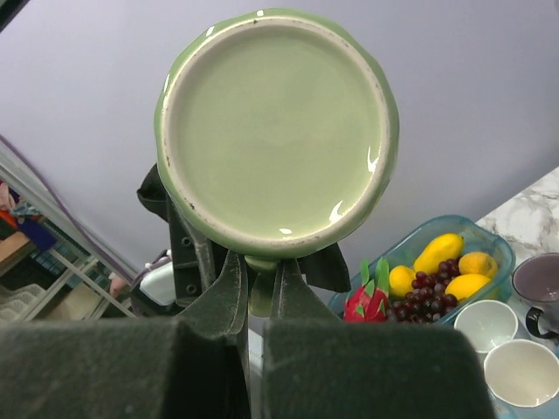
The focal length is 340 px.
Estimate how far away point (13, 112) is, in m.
0.673
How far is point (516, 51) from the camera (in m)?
0.681
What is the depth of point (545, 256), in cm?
50.8
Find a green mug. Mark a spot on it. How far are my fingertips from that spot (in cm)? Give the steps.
Where the fingertips would meet: pixel (267, 256), depth ≈ 14.9 cm
Green mug: pixel (276, 113), depth ≈ 10.7 cm
Forward = object depth − fingertip depth = 10.7 − 14.9 = -4.2 cm
Right of the fingertips ≈ 0.4 cm
Down from the fingertips ≈ -5.0 cm
Distance = √(forward² + right² + down²) = √((-4.2)² + 0.4² + (-5.0)²) = 6.5 cm
